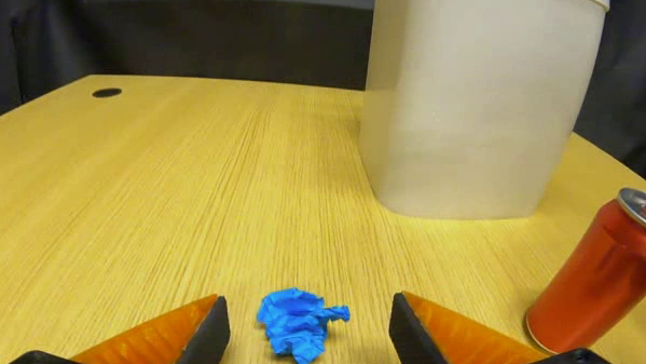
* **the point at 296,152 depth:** 14in
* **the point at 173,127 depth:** 15in
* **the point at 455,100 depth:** 9in
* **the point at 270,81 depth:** 25in
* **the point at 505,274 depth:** 9in
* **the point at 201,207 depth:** 10in
